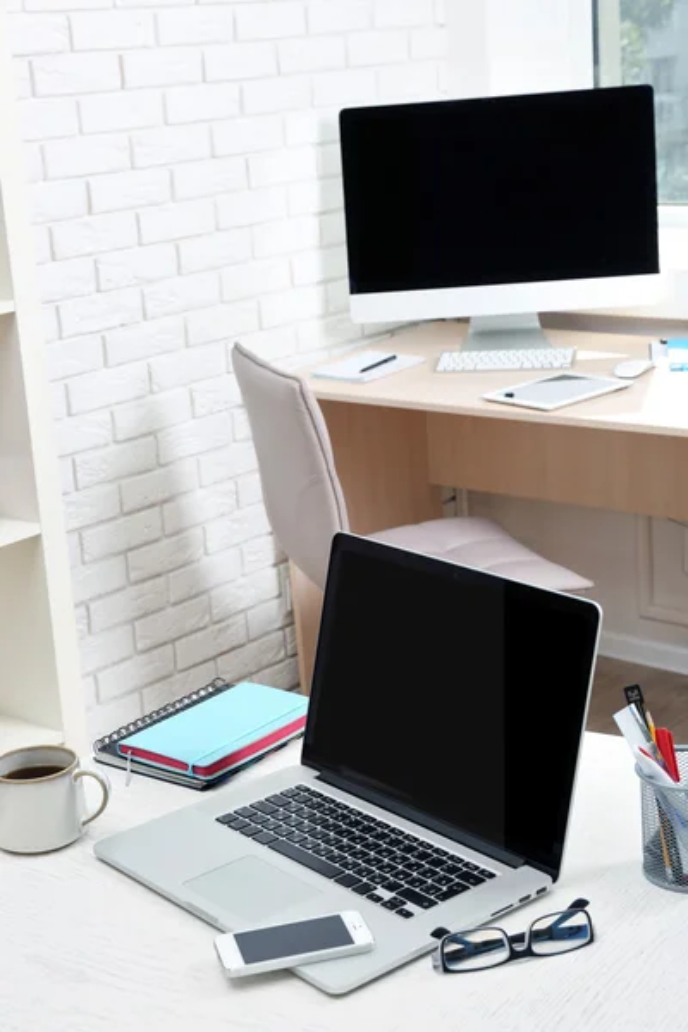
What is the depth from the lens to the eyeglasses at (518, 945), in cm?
122.3
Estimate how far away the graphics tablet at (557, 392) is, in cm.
286.7
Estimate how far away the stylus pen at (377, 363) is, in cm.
320.9
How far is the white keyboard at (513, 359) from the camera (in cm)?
312.5
